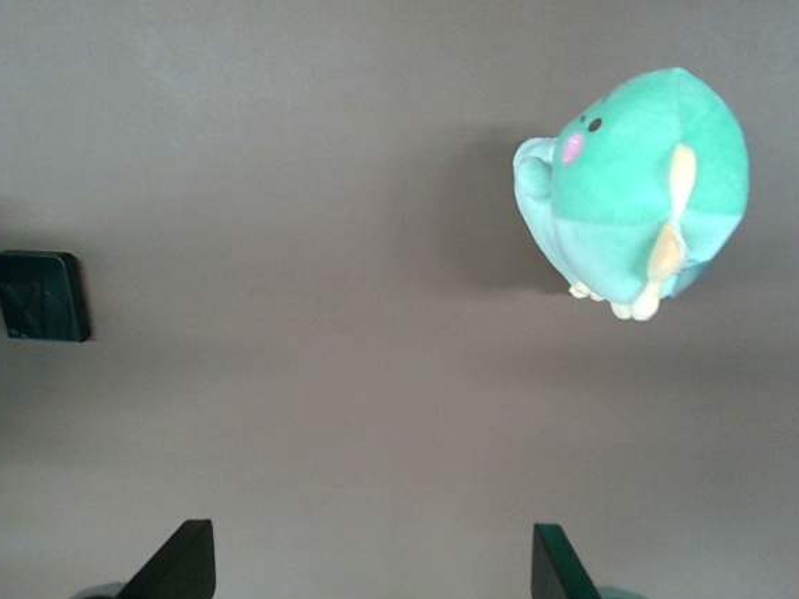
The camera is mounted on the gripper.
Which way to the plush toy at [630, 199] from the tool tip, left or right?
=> right
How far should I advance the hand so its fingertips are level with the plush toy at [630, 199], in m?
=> approximately 0.125 meters
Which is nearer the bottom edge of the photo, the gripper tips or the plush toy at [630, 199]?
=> the gripper tips
